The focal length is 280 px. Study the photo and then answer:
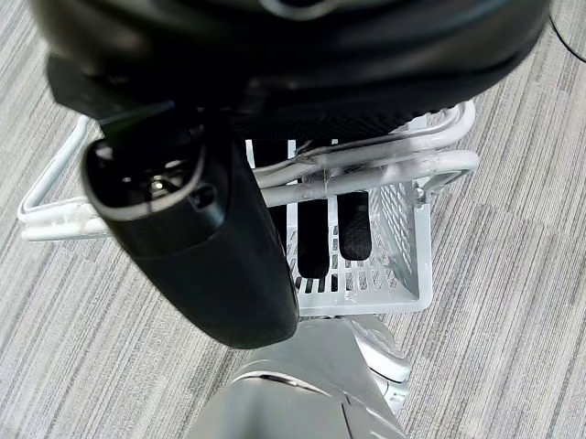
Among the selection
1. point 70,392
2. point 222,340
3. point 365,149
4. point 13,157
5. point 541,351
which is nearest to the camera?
point 222,340

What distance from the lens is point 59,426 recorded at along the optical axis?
64.3 cm

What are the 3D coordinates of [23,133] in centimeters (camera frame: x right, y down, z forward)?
(-79.0, -27.5, 81.0)

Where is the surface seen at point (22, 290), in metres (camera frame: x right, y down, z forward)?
(-0.701, 0.164, 0.717)

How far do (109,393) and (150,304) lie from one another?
22.1 cm

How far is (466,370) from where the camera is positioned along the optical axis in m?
0.563

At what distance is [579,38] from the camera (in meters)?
0.659

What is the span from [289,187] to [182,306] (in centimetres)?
6.5

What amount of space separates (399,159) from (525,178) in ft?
2.266

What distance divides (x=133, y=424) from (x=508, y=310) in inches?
33.53

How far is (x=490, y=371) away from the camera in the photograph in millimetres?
557

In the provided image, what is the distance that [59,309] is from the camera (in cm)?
69.4

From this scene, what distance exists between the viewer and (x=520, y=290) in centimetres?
57.4

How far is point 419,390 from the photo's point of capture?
567mm

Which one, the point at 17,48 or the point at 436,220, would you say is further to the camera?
the point at 17,48

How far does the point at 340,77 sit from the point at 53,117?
1070 mm

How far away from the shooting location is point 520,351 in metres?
0.557

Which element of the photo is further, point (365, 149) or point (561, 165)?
point (561, 165)

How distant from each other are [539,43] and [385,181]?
2.926ft

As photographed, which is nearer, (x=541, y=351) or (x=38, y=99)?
(x=541, y=351)

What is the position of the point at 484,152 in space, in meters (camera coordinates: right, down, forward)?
(0.437, -0.171, 0.631)

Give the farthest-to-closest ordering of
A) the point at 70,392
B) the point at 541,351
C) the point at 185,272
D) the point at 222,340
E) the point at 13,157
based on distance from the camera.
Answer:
the point at 13,157
the point at 70,392
the point at 541,351
the point at 222,340
the point at 185,272

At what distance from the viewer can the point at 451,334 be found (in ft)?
1.895
